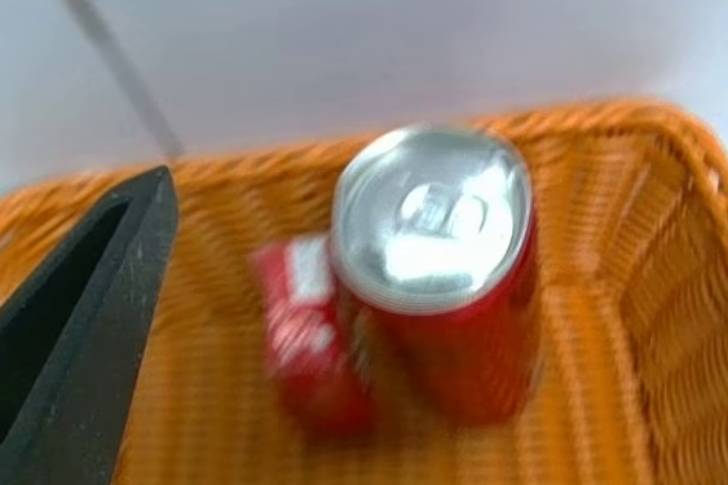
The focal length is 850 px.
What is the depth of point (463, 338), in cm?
26.5
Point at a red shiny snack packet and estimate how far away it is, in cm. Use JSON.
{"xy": [313, 374], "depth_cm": 30.3}
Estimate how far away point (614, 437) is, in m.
0.361
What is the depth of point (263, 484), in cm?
36.8
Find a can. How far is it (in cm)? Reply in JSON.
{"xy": [433, 193], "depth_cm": 25.4}
